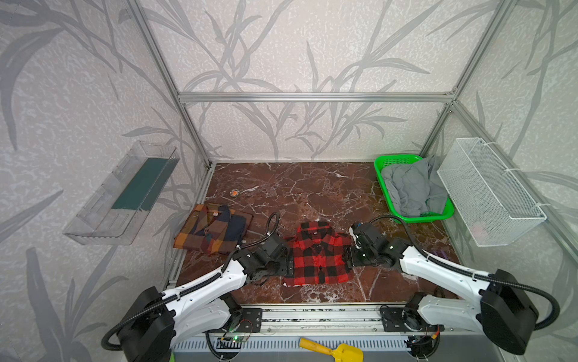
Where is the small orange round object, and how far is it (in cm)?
(234, 192), 110.2 cm
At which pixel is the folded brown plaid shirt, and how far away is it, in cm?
(207, 215), 96.9 cm
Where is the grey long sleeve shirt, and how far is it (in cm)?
(416, 188), 109.7 cm
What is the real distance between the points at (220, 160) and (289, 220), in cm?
58.0
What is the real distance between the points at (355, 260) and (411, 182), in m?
0.57
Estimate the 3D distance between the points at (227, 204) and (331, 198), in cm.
50.4
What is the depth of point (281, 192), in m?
1.12
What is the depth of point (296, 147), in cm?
122.3
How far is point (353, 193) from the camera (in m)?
1.11
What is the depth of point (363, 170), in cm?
121.8
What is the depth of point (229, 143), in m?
1.20
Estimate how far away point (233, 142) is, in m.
1.19
